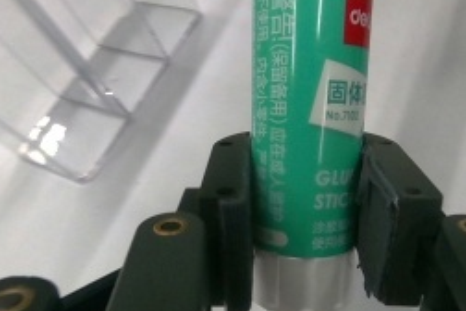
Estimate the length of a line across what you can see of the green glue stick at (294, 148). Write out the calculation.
Real span ≈ 2.6 cm
Edges: (252, 148), (359, 150)
Span in pixels = √((359 − 252)² + (150 − 148)²) = 107 px
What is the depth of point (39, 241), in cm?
19.5
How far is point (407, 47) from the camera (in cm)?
19.3
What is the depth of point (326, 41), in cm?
8.7
